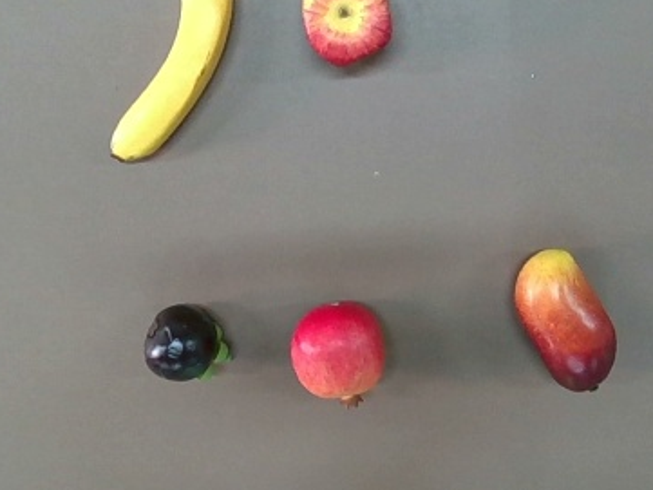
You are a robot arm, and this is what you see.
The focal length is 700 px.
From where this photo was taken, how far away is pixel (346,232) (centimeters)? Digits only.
58.5
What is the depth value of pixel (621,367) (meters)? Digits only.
0.590
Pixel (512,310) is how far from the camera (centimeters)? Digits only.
58.7
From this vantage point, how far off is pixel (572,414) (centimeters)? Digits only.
60.5
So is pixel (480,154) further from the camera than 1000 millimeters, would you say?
No
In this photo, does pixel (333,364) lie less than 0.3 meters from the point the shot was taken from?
No
